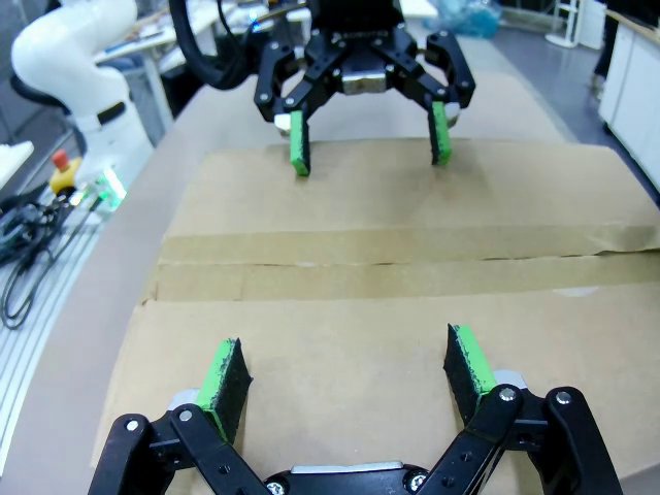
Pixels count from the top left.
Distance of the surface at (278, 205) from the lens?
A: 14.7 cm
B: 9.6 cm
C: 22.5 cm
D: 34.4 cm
C
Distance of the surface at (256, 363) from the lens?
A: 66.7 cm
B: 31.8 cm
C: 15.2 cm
C
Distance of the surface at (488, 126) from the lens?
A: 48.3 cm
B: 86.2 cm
A
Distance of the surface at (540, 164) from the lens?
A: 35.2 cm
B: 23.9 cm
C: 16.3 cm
B
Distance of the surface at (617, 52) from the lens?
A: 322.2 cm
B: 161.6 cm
B
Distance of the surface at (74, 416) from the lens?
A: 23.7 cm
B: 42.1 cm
A
